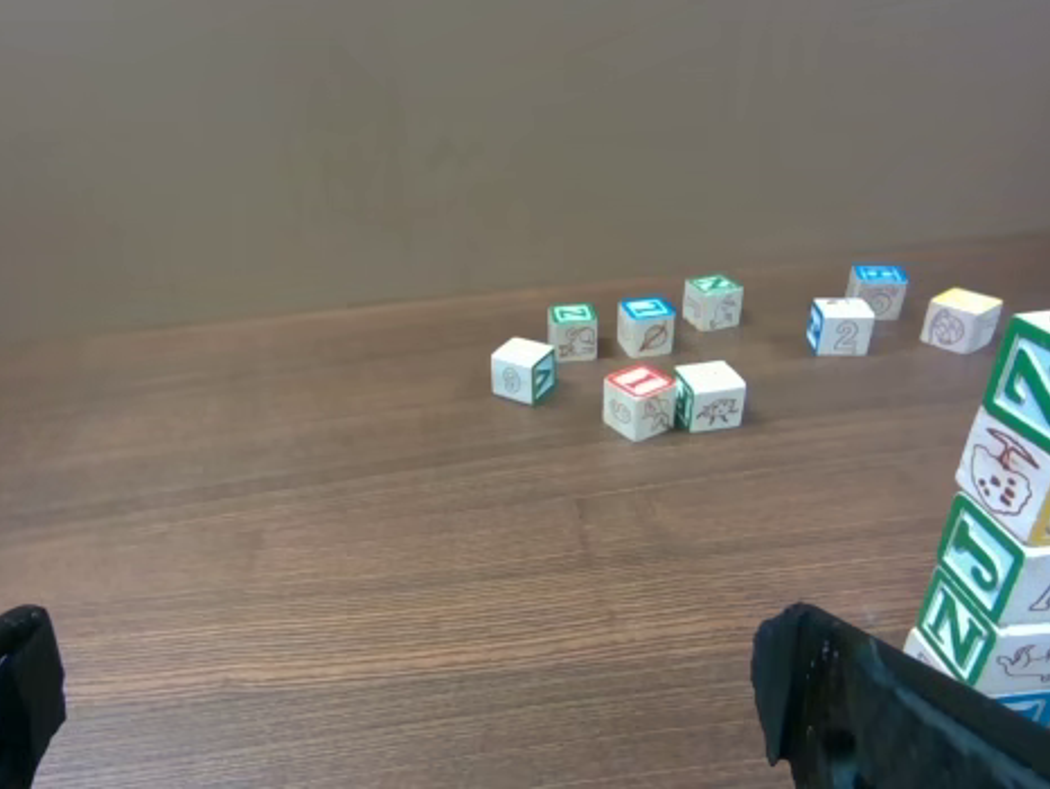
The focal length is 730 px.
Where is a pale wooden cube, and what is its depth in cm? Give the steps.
Position in the image: (963, 316)
Opposite edges: (953, 349), (969, 290)
Size in pixels = √((969 − 953)² + (349 − 290)²) = 61 px
Physical size ≈ 3.9 cm
Depth = focal length × physical size / size in pixels = 730 × 3.9 / 61 = 46.7 cm
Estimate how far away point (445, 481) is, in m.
0.404
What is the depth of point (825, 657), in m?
0.083
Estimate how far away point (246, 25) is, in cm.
52.4
